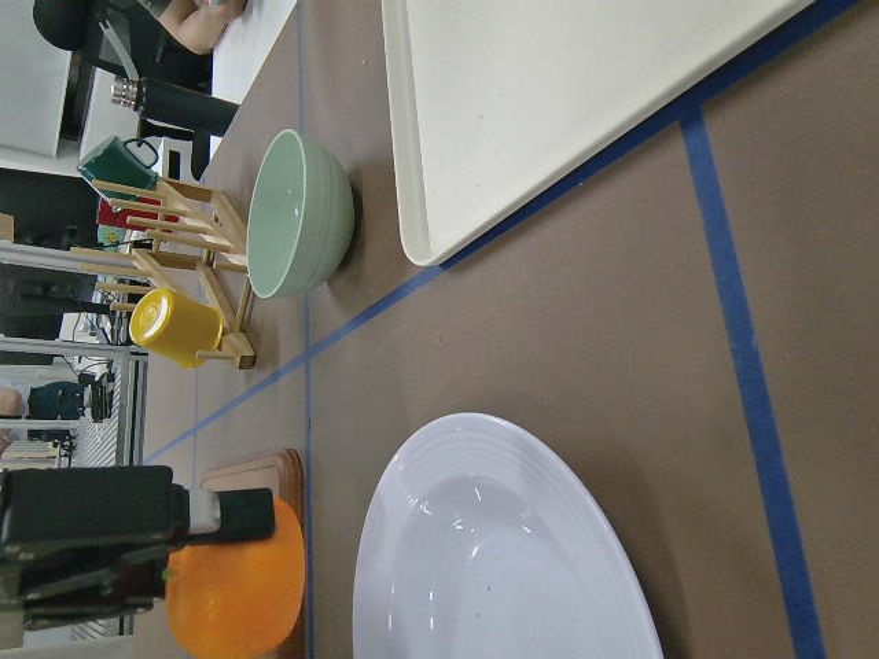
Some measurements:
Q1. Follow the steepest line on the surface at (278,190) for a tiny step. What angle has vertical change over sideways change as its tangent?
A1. 53°

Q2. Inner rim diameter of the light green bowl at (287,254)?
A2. 128 mm

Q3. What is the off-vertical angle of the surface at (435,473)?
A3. 71°

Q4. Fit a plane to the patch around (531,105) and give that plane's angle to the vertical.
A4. 90°

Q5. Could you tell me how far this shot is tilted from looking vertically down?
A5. 57°

